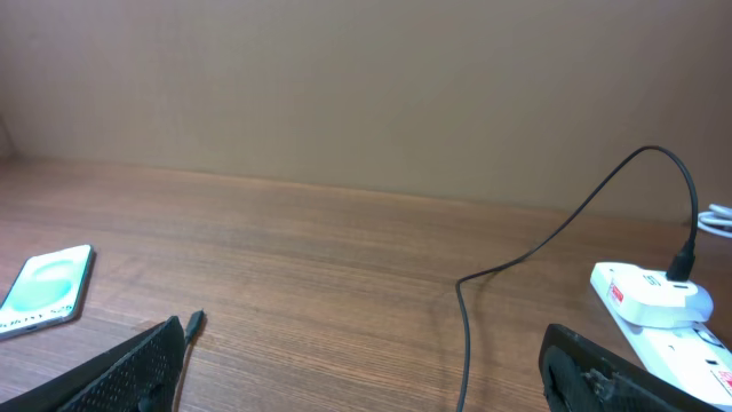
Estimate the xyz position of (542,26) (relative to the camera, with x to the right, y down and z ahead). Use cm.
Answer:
(23.7, -23.4, 48.4)

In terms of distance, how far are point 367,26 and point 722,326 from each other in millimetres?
540

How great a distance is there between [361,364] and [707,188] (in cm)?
55.2

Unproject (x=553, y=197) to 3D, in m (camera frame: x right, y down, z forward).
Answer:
(0.299, -0.012, 0.580)

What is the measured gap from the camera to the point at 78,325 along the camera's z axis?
0.36 meters

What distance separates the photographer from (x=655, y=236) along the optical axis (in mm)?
508

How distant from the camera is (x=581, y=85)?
1.650ft

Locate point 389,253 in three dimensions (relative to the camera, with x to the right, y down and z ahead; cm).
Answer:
(3.4, 6.1, 47.1)

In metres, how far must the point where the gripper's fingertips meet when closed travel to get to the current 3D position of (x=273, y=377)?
0.24

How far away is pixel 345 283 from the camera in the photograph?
41.7 centimetres

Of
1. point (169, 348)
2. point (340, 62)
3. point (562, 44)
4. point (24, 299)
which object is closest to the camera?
point (169, 348)

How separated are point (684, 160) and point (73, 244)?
0.85 m

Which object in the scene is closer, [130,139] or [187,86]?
[187,86]

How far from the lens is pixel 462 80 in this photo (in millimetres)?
541

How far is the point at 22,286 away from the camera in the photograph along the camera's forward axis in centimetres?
40.0

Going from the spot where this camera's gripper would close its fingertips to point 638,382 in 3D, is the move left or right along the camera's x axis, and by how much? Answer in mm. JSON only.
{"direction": "right", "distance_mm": 48}

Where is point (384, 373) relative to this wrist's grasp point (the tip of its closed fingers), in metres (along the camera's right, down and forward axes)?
(0.019, 0.104, 0.211)

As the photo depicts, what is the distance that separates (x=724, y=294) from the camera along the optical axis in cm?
39.4

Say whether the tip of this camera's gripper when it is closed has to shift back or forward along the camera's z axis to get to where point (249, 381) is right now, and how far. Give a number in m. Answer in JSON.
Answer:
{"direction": "forward", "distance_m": 0.204}

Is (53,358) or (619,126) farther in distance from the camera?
(619,126)

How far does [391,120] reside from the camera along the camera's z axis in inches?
23.40

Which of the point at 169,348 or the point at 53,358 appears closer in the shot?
the point at 169,348

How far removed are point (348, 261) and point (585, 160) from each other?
0.38 meters

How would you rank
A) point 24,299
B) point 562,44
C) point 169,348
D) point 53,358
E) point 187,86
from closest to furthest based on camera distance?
point 169,348 < point 53,358 < point 24,299 < point 562,44 < point 187,86

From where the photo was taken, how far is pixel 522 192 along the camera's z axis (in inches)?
23.21

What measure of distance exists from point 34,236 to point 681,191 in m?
0.92

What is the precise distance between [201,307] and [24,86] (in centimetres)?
75.2
